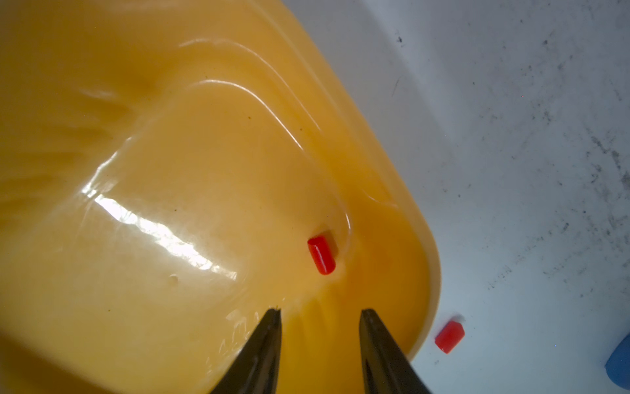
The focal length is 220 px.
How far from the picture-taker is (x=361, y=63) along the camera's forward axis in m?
0.125

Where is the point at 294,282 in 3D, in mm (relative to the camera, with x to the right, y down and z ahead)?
(-14, 54, 146)

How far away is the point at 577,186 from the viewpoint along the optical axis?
17.7 cm

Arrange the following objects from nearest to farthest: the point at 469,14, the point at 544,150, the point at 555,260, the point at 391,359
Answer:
the point at 391,359
the point at 469,14
the point at 544,150
the point at 555,260

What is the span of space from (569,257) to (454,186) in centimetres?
14.5

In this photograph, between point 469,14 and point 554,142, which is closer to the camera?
point 469,14

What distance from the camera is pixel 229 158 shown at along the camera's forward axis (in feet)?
0.399

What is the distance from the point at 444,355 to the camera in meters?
0.195

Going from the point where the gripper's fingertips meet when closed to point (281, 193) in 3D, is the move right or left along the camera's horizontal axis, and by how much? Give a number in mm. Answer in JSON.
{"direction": "left", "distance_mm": 21}

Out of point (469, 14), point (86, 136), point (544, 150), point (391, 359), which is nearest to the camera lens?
point (391, 359)

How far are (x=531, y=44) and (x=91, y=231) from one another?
28.1cm

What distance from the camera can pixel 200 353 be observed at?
0.149 metres

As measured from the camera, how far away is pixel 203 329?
145 mm

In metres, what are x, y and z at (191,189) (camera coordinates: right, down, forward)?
(-0.068, -0.003, 0.122)

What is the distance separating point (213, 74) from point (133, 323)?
0.477ft

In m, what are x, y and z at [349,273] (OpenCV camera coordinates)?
(0.023, 0.049, 0.150)

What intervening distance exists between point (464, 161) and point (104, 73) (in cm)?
20.9

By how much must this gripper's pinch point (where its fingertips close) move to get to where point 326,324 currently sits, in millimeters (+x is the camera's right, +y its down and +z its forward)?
(6, 26, 46)

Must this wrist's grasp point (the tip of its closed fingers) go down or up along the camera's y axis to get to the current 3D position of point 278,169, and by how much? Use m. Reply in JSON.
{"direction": "up", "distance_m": 0.065}

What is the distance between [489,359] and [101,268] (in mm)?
314

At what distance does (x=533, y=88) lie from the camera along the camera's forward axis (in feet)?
0.489

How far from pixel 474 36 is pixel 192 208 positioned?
0.192 m

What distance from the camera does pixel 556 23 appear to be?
0.464ft

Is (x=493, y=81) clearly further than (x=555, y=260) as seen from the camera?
No

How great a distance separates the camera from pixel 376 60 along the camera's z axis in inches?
4.97

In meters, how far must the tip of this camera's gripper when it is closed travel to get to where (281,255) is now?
0.052

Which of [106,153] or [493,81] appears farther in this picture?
[493,81]
